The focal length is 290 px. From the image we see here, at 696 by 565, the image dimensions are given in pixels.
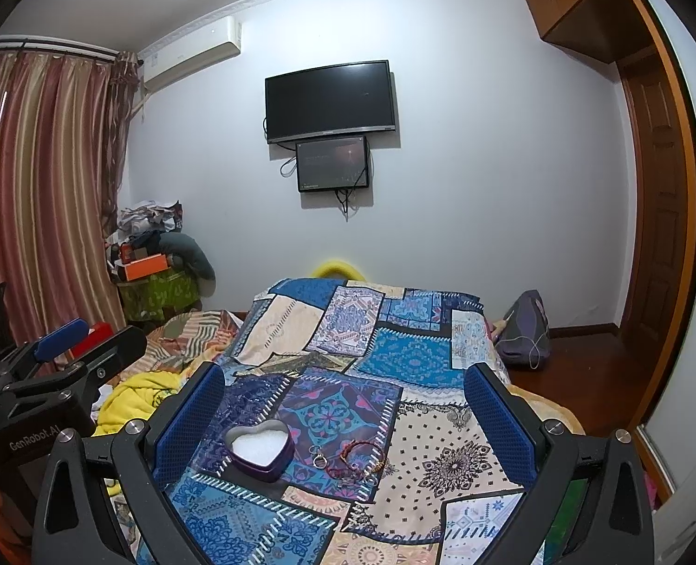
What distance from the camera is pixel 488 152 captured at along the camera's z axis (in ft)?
4.38

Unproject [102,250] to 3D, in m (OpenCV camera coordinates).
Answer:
(-1.644, -0.222, 1.394)

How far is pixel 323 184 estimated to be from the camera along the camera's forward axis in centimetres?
147.6

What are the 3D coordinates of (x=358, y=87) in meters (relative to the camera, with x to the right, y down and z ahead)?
(0.061, -1.049, 1.287)

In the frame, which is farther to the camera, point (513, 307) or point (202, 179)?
point (202, 179)

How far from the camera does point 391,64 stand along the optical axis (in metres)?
1.27

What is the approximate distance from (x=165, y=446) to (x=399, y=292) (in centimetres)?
94.0

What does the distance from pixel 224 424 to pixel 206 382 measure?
0.41 meters

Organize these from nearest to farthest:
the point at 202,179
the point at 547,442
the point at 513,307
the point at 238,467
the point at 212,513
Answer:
the point at 547,442 < the point at 212,513 < the point at 238,467 < the point at 513,307 < the point at 202,179

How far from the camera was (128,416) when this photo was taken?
0.45 meters

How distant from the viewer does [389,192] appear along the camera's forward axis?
1505 millimetres

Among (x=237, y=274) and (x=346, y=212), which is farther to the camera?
(x=237, y=274)

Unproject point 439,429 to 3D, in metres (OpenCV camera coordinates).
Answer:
(0.145, 0.229, 0.390)

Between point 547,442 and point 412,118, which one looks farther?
point 412,118

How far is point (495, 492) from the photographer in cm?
23.0

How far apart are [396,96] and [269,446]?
164.3cm

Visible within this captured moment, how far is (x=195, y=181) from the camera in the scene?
1.66 metres

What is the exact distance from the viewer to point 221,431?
394mm

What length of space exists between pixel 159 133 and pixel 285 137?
110.7 cm

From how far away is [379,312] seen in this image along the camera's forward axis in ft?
2.87

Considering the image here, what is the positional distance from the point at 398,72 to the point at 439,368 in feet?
5.01

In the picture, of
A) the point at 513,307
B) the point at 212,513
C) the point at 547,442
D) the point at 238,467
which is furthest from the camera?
the point at 513,307

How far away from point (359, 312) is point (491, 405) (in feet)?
2.62
